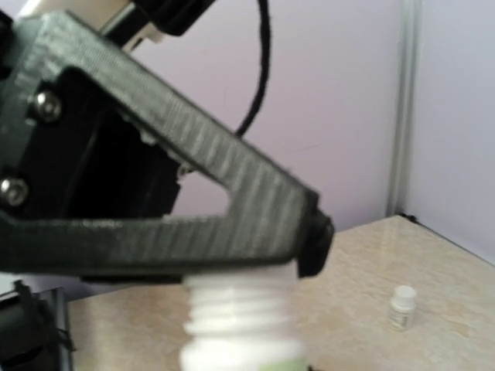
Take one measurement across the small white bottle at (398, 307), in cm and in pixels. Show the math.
Real span ≈ 3.5 cm
Edge pixels: (390, 306), (415, 310)
Span in the image = √((415 - 390)² + (310 - 306)²) = 25 px
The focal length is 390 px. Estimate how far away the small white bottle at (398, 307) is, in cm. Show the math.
Depth = focal length × real span / span in the image = 390 × 3.5 / 25 = 54.6 cm
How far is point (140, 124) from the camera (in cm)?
8.0
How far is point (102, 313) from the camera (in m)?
0.57
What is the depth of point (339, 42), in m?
0.72
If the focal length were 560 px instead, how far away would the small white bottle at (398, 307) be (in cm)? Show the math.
Depth = focal length × real span / span in the image = 560 × 3.5 / 25 = 78.4 cm
